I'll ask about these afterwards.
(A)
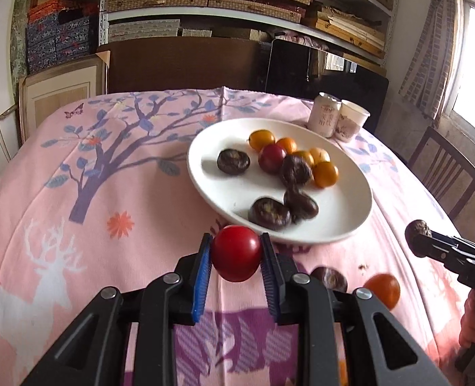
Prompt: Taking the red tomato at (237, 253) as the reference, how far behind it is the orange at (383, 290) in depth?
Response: Just about 4.1 centimetres.

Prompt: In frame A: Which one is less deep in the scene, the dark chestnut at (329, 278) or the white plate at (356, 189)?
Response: The dark chestnut, it seems.

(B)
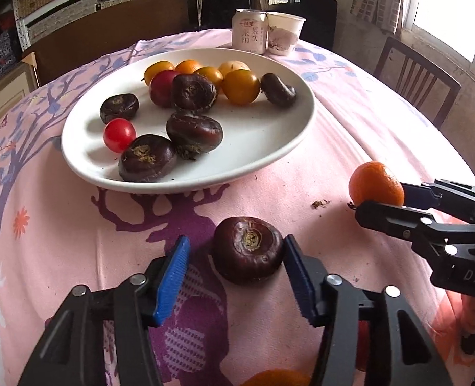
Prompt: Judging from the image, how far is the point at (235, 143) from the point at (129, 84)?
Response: ~17.9 centimetres

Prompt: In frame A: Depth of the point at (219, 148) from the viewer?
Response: It's about 30.3 centimetres away.

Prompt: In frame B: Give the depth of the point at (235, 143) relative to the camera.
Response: The point at (235, 143) sits about 17.0 centimetres away.

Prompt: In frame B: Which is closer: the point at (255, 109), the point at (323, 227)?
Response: That's the point at (323, 227).

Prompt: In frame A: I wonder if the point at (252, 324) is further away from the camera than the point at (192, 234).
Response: Nope

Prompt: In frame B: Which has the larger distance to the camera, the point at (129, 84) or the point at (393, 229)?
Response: That's the point at (129, 84).

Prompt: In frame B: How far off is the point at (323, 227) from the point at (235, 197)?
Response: Best guess: 6.7 centimetres.

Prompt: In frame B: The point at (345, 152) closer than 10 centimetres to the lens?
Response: Nope

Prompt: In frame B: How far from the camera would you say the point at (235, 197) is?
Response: Maybe 14.9 centimetres.

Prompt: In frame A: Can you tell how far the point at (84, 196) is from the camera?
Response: Looks like 20.8 centimetres.

